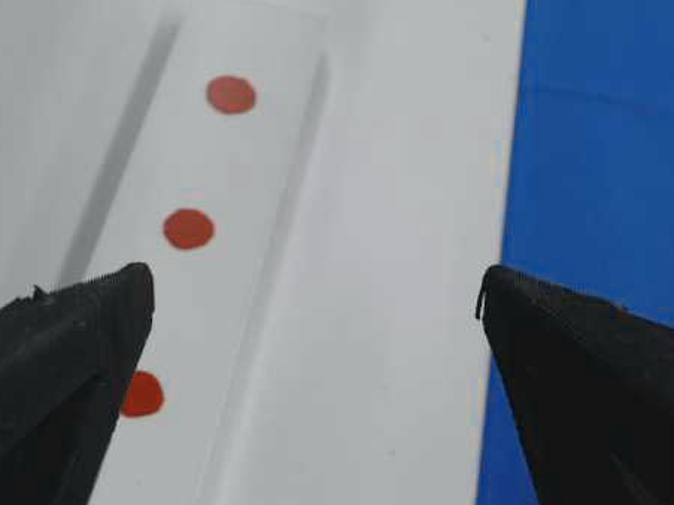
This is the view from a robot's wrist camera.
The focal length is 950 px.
Does the spot at pixel (370, 324) or the spot at pixel (115, 30) sit farther from the camera?
A: the spot at pixel (115, 30)
B: the spot at pixel (370, 324)
A
distance camera the spot at pixel (270, 425)
A: 21.9 inches
B: 12.4 inches
B
So is the spot at pixel (425, 277) further from the camera than 7.3 inches, would you say?
A: No
B: Yes
B
